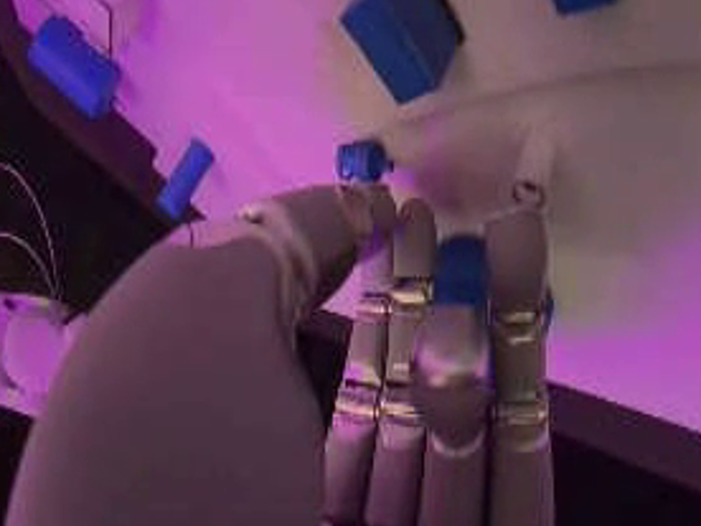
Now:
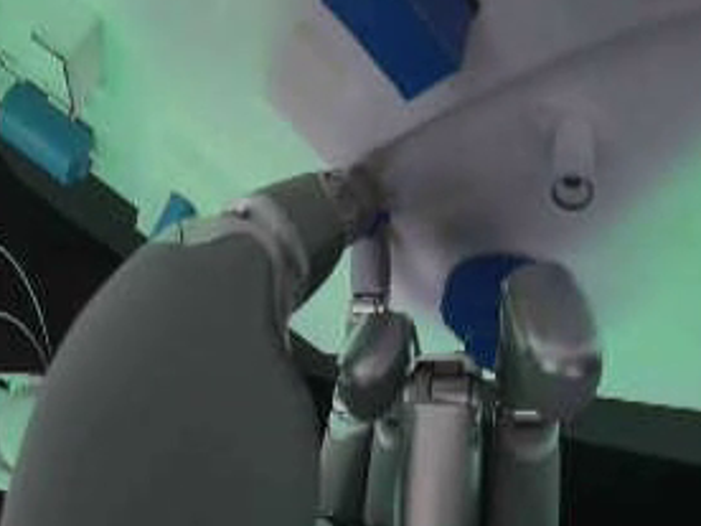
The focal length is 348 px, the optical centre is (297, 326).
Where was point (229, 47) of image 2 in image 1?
[261, 26]
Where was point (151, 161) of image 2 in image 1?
[176, 107]
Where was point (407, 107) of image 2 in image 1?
[400, 109]
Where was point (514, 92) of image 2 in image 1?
[491, 106]
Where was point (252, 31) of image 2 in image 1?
[282, 18]
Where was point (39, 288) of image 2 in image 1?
[49, 213]
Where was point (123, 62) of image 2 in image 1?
[162, 18]
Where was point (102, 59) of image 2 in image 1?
[142, 12]
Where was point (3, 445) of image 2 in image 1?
[8, 365]
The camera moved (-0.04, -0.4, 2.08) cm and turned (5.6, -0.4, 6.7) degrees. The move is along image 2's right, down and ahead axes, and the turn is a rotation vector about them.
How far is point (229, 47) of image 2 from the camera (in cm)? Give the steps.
Match in image 1: (261, 26)
Lens distortion: too large to triangulate
Depth by eye ≈ 9.0 cm
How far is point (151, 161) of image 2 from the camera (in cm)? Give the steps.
Match in image 1: (176, 107)
Lens distortion: too large to triangulate
Depth by eye ≈ 18.1 cm
